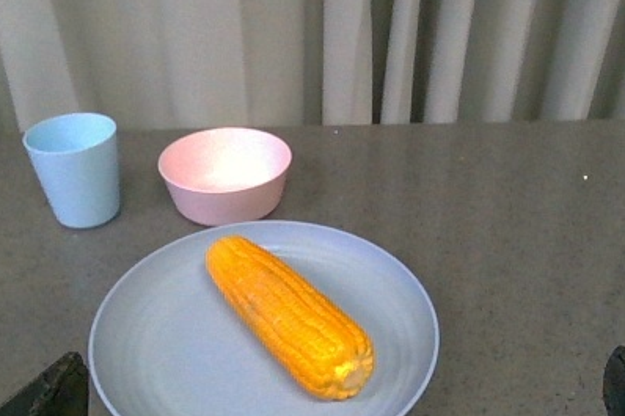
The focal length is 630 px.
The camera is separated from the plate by 40.3 centimetres.
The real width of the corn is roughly 4.8 centimetres.
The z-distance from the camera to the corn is 38.0 centimetres.
